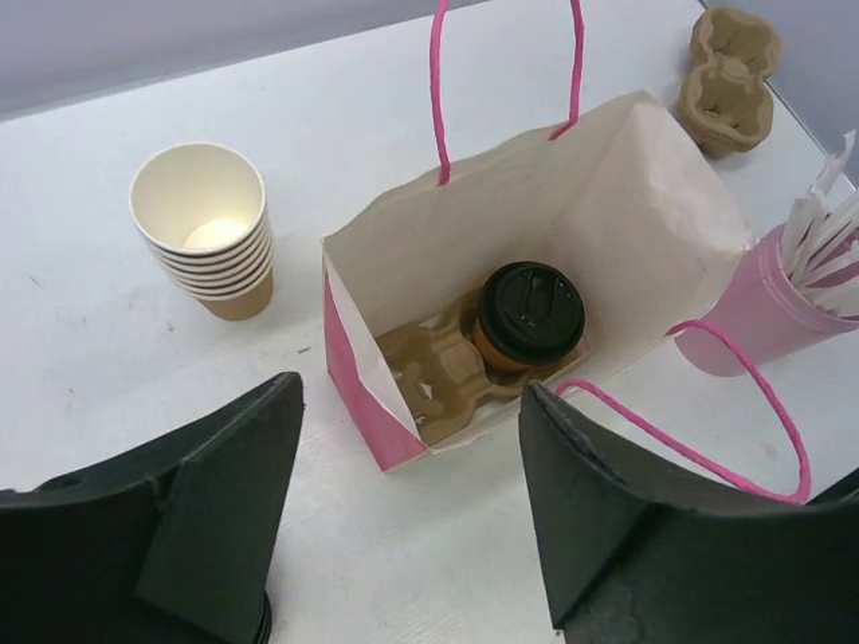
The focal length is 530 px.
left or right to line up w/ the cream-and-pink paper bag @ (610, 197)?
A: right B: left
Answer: A
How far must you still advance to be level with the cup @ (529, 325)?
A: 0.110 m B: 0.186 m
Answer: B
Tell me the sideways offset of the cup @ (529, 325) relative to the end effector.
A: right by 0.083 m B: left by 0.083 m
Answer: A
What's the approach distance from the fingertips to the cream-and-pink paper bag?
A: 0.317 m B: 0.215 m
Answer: B
